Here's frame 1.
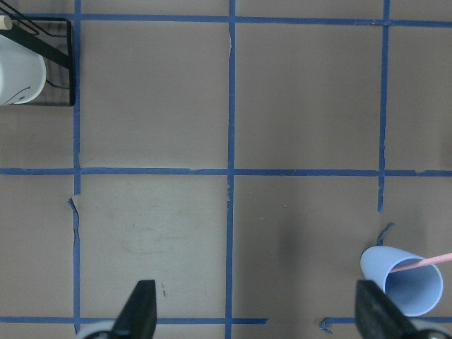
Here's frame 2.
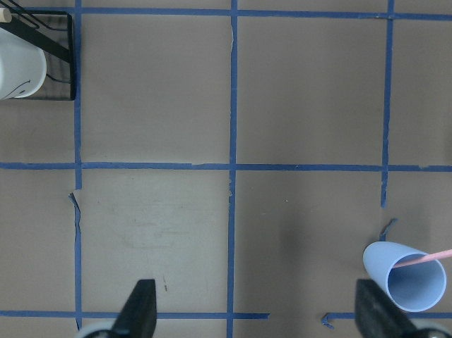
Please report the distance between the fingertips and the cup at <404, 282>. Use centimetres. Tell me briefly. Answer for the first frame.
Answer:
The cup at <404, 282> is 42.0 cm away.
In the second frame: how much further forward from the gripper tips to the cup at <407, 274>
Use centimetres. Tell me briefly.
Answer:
Estimated 31.0 cm.
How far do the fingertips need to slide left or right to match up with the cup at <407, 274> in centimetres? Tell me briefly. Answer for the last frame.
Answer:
For the cup at <407, 274>: 25.3 cm right.
